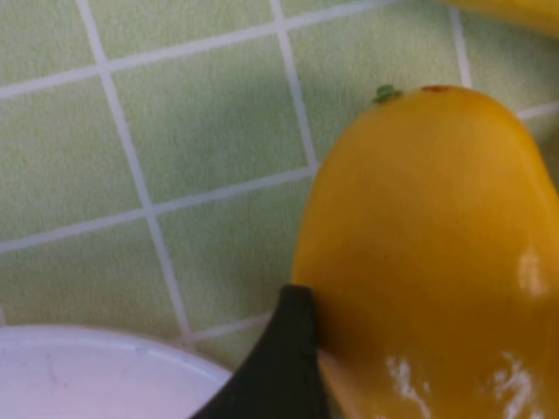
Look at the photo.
camera range to pixel (355,373): 10.3 cm.
pixel (452,244) vs pixel (216,354) farther: Pixel (216,354).
pixel (460,193) depth value: 9.8 cm.
distance pixel (222,339) to pixel (551,348): 9.5 cm.
pixel (209,151) z-depth: 15.1 cm.
depth at pixel (222,339): 16.1 cm.
